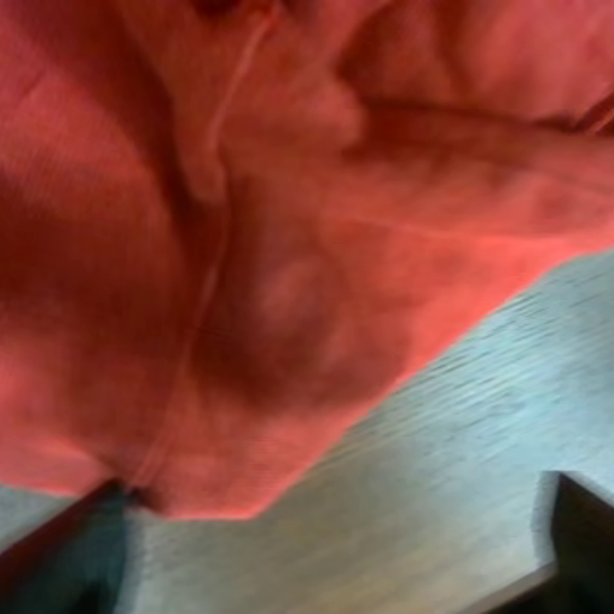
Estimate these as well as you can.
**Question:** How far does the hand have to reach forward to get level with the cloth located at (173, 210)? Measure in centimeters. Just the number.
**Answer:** 2.3

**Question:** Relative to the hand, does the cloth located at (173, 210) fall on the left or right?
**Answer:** left

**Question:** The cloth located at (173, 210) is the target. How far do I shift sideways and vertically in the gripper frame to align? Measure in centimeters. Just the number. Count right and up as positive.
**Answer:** -2.8, 4.5

